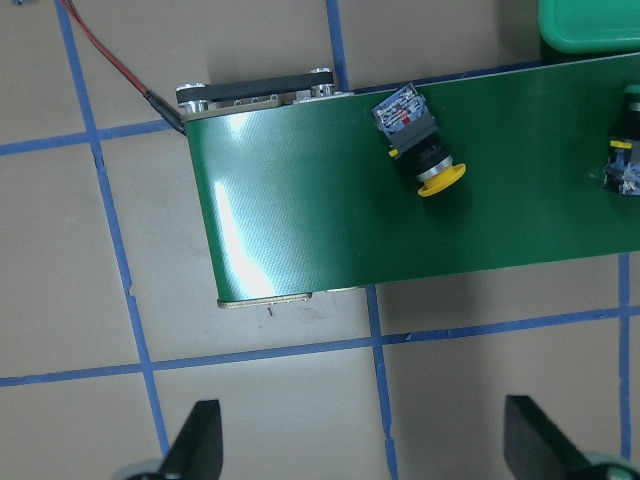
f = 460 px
What is the two-direction offset between the gripper axis and the yellow-capped push-button @ x=418, y=140?
54 mm to the right, 110 mm up.
How far does the arm still need to advance before the fingertips are even with the yellow-capped push-button @ x=418, y=140?
About 185 mm.
